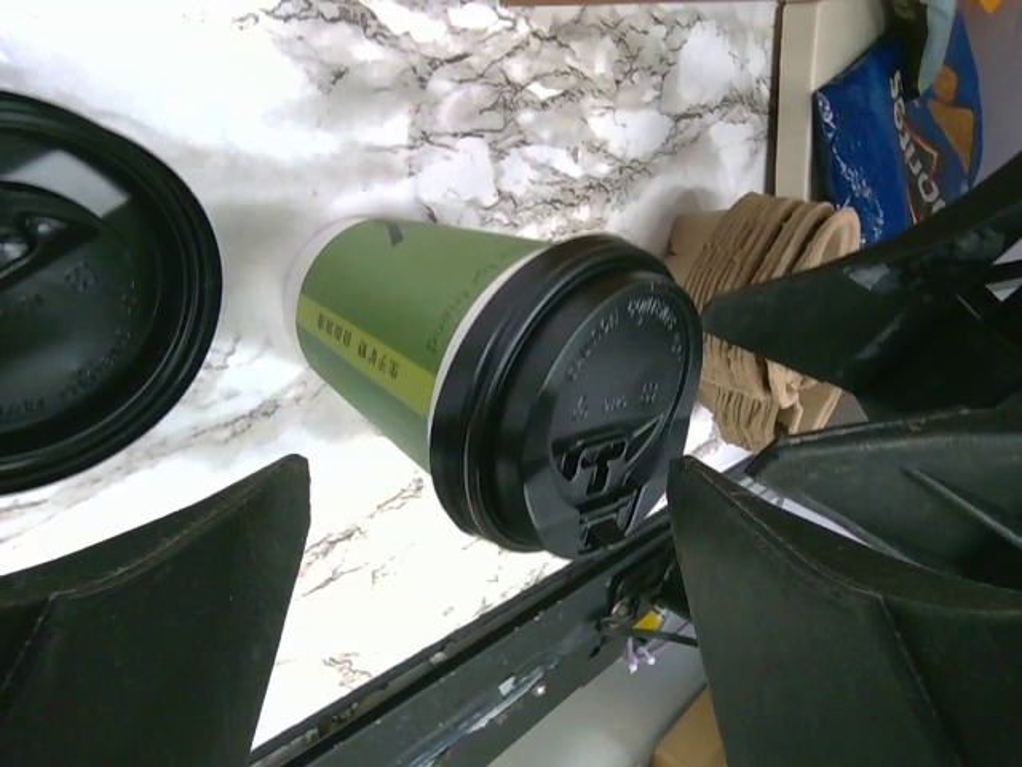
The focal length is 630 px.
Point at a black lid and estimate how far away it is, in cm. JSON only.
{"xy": [107, 246], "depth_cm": 16.1}
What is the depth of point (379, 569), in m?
0.308
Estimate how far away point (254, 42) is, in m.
0.183
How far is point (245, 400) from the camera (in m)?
0.222
